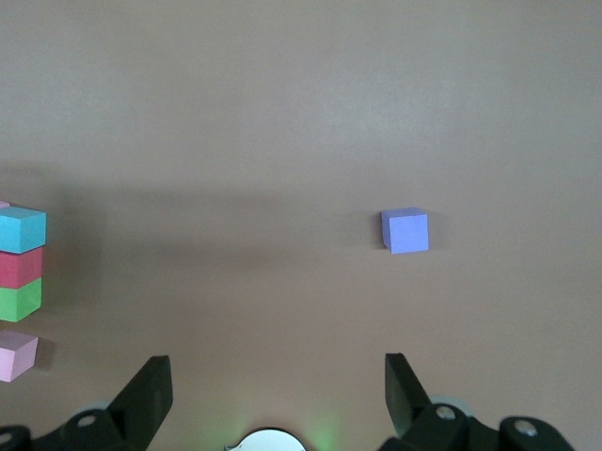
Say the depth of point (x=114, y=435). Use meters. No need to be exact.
0.10 m.
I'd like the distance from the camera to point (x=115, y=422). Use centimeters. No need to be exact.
11 cm.
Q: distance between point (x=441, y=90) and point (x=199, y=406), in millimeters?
729 mm.
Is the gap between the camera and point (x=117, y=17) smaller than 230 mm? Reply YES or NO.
NO.
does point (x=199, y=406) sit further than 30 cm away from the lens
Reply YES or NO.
YES.
